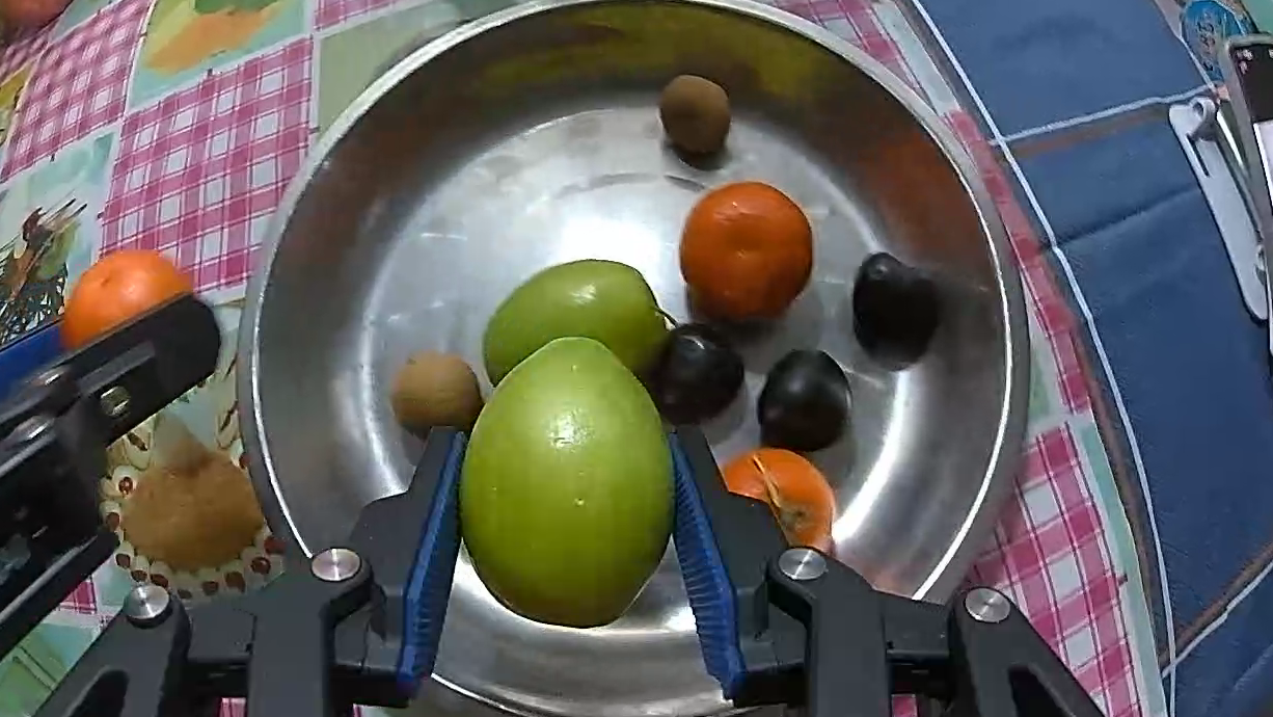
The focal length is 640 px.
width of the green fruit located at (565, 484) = 3.4 cm
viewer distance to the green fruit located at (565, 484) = 9.1 cm
